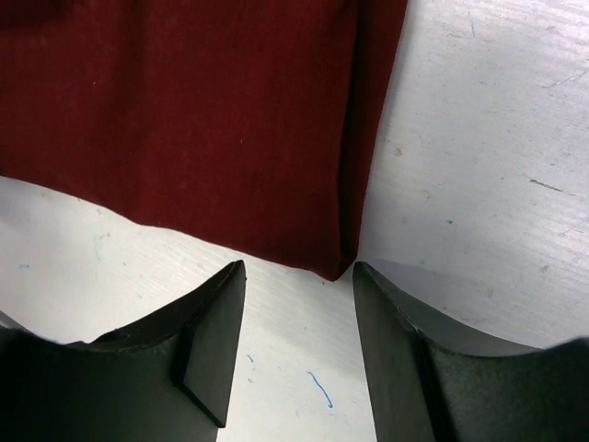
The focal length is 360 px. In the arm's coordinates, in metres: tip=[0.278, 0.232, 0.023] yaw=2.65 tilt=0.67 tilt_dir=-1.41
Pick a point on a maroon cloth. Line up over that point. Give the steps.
Maroon cloth: at (217, 122)
Going straight down, the gripper lands at: (310, 259)
Error right in the picture ~ -0.044 m
Error up in the picture ~ 0.056 m
Picture right, in the arm's axes = (cos(yaw), sin(yaw)) = (cos(2.65), sin(2.65)) = (-0.882, 0.472)
Picture up, in the arm's axes = (-sin(yaw), cos(yaw)) = (-0.472, -0.882)
Move = error right * picture right + error up * picture up = -0.044 * (-0.882, 0.472) + 0.056 * (-0.472, -0.882) = (0.012, -0.070) m
Target = tip + move = (0.278, 0.232) + (0.012, -0.070) = (0.290, 0.162) m
Distance to move = sqrt(0.012**2 + (-0.070)**2) = 0.071 m
Lined up before the move (within 0.02 m)? 0.071 >= 0.02, so no
